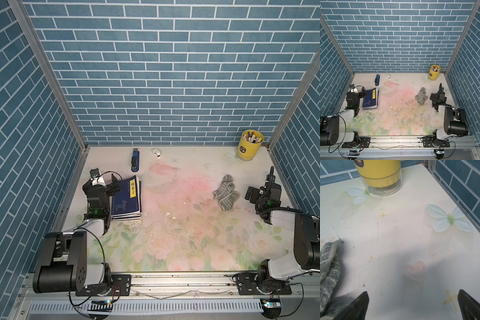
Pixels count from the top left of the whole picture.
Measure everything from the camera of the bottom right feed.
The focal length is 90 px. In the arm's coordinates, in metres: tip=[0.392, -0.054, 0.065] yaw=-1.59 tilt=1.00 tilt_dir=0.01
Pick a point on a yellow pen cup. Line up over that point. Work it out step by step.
Yellow pen cup: at (380, 175)
Spot straight below the gripper: (411, 294)
Offset right in the image ≈ -0.068 m
Offset up in the image ≈ 0.217 m
Image right, in the arm's axes = (cos(yaw), sin(yaw)) = (cos(-1.59), sin(-1.59)) = (-0.019, -1.000)
Image up, in the arm's axes = (-sin(yaw), cos(yaw)) = (1.000, -0.019)
Move = offset right × image right + offset up × image up = -0.068 × (-0.019, -1.000) + 0.217 × (1.000, -0.019) = (0.218, 0.064) m
Target = tip + move = (0.392, -0.054) + (0.218, 0.064) = (0.610, 0.010) m
Length of the move = √(0.218² + 0.064²) = 0.227 m
Lined up to begin with (within 0.02 m)? 0.227 ≥ 0.02, so no
